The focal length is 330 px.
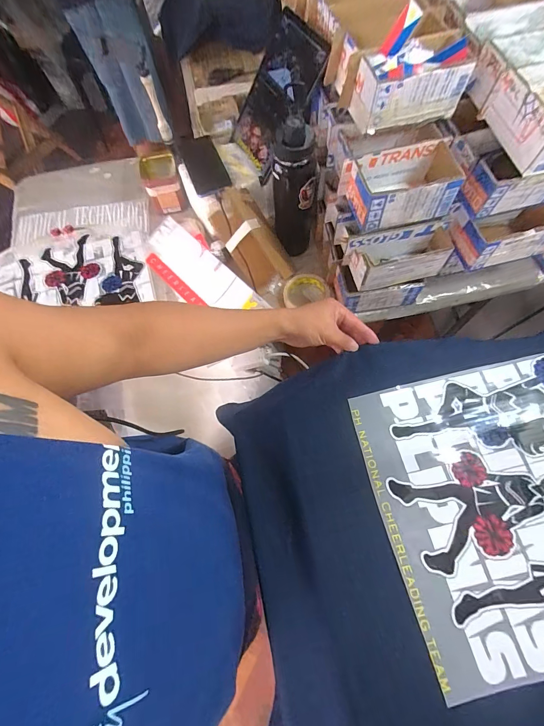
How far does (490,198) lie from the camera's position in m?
0.53

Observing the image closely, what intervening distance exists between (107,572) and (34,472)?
72 mm

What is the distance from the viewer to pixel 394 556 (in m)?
0.42

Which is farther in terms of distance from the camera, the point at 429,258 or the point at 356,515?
the point at 429,258

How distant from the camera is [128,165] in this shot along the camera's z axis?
2.970 feet

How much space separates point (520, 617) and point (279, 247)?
28.73 inches

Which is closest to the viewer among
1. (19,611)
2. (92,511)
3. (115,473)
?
(19,611)

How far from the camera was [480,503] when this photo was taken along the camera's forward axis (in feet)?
1.43

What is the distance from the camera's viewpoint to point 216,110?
815 mm

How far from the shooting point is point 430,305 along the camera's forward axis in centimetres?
72.7

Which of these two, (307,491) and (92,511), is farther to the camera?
(307,491)

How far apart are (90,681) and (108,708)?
18 millimetres

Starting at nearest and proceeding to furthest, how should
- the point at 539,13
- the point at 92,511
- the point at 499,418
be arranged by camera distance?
1. the point at 92,511
2. the point at 499,418
3. the point at 539,13

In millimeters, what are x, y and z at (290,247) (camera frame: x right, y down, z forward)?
(44, -276, 801)

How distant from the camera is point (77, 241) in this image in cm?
81.5

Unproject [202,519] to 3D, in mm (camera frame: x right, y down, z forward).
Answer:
(-70, 157, 335)

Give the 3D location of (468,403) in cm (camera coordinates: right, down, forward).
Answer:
(28.5, 5.9, 48.6)

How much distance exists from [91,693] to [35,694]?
30 millimetres

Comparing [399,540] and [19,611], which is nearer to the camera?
[19,611]

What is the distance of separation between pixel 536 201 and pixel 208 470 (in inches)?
26.79

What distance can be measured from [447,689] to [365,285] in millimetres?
550

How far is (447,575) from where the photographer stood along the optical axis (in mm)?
407

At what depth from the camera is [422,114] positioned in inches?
20.91
